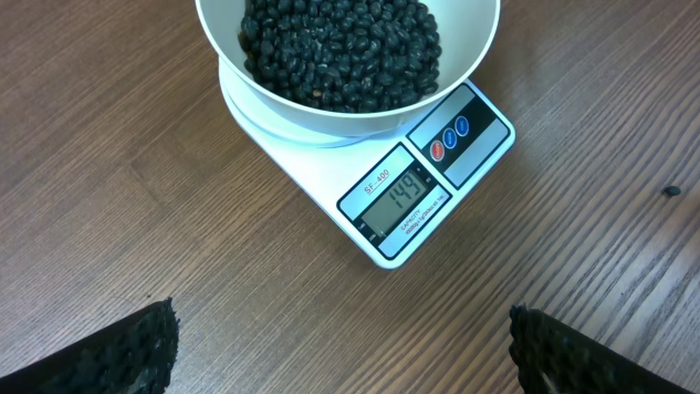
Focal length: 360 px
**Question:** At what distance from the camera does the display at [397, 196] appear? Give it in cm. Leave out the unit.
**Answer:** 25.5

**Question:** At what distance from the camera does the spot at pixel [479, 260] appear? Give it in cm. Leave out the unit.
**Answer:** 26.9

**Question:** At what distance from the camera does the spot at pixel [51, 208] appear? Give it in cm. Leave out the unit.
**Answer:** 25.7

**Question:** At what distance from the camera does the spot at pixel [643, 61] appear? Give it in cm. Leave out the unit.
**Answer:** 32.2

